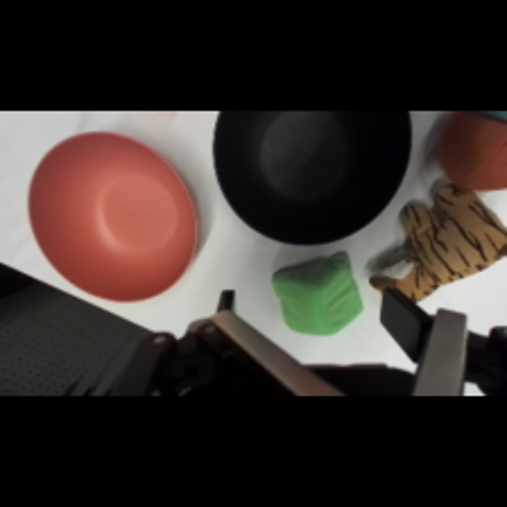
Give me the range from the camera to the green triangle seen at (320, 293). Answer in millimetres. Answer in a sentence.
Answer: The camera sees the green triangle seen at (320, 293) at a depth of 303 mm.
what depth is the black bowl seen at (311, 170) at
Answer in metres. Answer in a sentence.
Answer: From where the picture was taken, the black bowl seen at (311, 170) is about 0.306 m away.
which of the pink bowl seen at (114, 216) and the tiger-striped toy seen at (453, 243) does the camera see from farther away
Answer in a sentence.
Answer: Between the pink bowl seen at (114, 216) and the tiger-striped toy seen at (453, 243), the greater distance from the camera belongs to the pink bowl.
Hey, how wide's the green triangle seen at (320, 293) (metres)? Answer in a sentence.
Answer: The true width of the green triangle seen at (320, 293) is 0.094 m.
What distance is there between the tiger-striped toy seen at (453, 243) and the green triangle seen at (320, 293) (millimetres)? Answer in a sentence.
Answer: The vector from the tiger-striped toy seen at (453, 243) to the green triangle seen at (320, 293) has a length of 136 mm.
